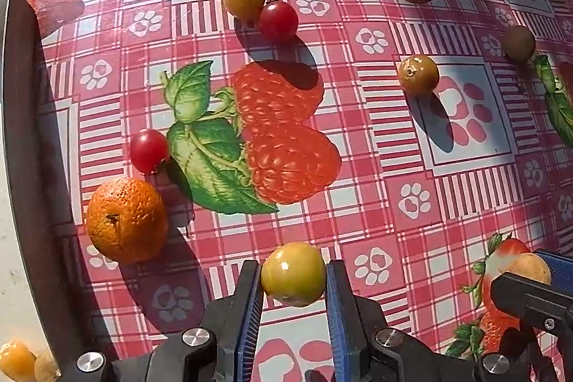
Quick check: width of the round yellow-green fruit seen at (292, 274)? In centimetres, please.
It's about 2.1 centimetres across.
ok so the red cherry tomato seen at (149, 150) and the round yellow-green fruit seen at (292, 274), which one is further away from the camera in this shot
Probably the red cherry tomato.
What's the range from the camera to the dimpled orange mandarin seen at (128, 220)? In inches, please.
4.9 inches, roughly.
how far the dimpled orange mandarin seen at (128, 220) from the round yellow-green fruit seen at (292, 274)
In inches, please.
Roughly 2.6 inches in a straight line.
